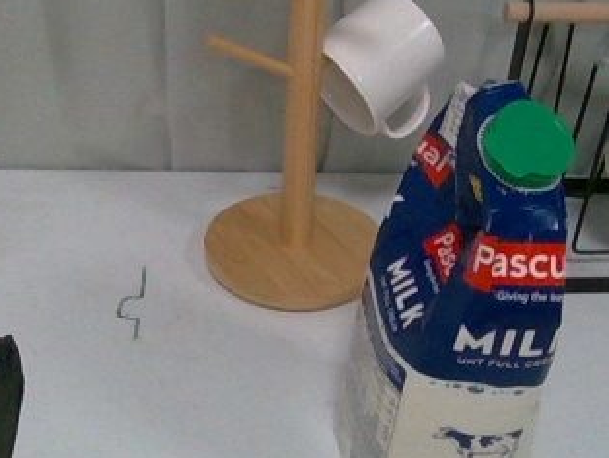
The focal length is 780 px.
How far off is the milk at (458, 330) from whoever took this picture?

About 294 mm from the camera.

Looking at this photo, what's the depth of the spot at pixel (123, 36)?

Somewhere near 551 mm.

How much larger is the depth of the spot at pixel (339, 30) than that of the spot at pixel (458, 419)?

By about 158 mm.

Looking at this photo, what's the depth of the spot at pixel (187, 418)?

435 mm or so.

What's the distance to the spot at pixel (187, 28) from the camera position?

Close to 539 mm.

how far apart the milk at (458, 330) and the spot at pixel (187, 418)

My estimate is 198 mm.

